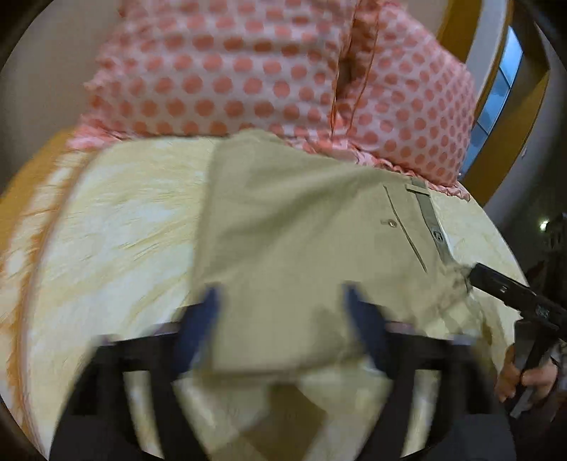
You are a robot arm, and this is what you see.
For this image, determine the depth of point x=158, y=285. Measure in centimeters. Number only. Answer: 14.0
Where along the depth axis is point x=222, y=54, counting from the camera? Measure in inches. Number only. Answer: 8.9
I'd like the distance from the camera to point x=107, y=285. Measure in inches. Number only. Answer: 5.0
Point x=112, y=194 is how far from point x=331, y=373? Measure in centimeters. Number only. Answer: 27.0
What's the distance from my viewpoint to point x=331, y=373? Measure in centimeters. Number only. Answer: 12.9
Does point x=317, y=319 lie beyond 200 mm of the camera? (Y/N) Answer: N
